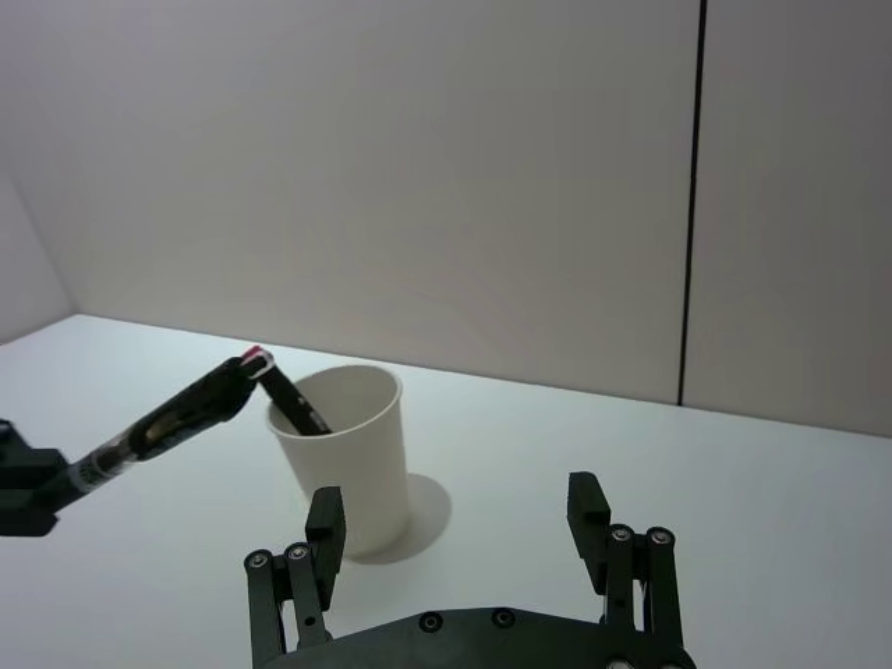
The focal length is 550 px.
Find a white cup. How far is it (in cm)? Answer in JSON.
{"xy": [360, 459], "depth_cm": 33.6}
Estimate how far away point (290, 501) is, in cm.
44.8
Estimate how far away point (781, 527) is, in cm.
36.8
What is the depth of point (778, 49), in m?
0.347
